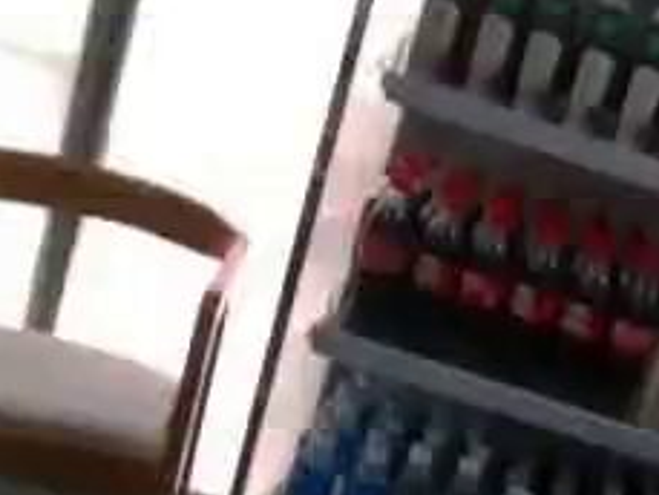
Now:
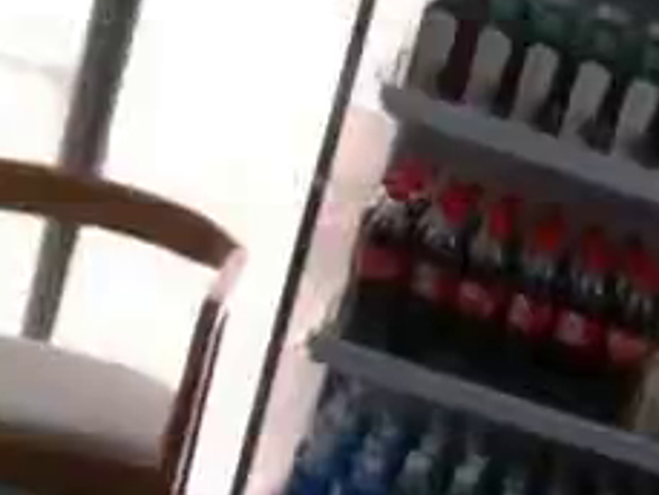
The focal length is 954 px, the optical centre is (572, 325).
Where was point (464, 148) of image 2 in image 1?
[467, 137]
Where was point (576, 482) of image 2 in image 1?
[581, 474]
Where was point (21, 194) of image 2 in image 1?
[22, 185]
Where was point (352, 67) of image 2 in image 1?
[352, 55]
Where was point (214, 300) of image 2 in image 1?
[215, 292]
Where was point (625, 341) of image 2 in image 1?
[630, 332]
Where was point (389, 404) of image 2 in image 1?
[392, 396]
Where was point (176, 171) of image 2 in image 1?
[177, 160]
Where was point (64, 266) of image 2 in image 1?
[67, 257]
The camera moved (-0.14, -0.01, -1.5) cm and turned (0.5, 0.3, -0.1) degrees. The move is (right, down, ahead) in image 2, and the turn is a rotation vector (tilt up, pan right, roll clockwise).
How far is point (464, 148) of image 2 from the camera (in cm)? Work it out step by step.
Match in image 1: (467, 137)
Lens distortion: small
With the camera's turn undone = (467, 137) rotated by (-0.5, -0.3, 0.1) degrees = (462, 145)
Parallax in y = 145 - 148 = -3 px, too small to triangulate
Depth: about 159.7 cm
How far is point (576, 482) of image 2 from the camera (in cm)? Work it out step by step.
Match in image 1: (581, 474)
Lens distortion: small
With the camera's turn undone = (581, 474) rotated by (-0.5, -0.3, 0.1) degrees = (576, 483)
Parallax in y = 483 - 482 = 1 px, too small to triangulate
Depth: about 150.0 cm
